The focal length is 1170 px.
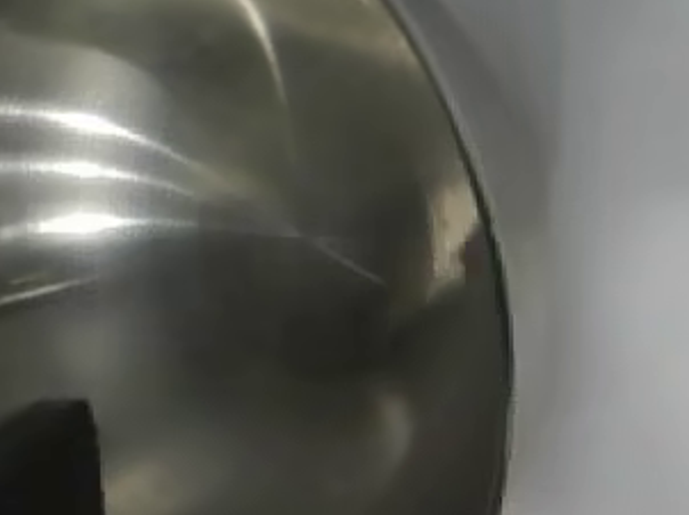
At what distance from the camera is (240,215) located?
31.2cm

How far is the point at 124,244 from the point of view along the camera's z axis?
0.326m

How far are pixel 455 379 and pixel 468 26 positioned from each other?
86mm

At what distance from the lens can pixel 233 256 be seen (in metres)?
0.314

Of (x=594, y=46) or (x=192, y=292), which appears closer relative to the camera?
(x=594, y=46)

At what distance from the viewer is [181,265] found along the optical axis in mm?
320

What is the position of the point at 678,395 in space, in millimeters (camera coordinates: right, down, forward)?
(76, 31, 261)

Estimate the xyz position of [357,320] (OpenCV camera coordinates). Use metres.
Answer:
(0.003, 0.016, 0.298)

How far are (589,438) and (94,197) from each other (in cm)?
14.6

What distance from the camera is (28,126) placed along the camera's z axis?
1.009 feet

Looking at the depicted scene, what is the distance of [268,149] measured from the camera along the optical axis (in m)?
0.306

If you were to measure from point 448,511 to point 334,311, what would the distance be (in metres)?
0.059

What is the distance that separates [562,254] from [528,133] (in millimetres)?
30

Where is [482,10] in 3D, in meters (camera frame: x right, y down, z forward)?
(0.033, -0.059, 0.276)

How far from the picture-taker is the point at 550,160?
0.271m

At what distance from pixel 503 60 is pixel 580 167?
0.032 meters

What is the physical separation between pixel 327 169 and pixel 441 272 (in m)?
0.040

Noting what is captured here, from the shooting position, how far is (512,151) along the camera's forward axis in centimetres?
27.5

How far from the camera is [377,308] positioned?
0.295 m
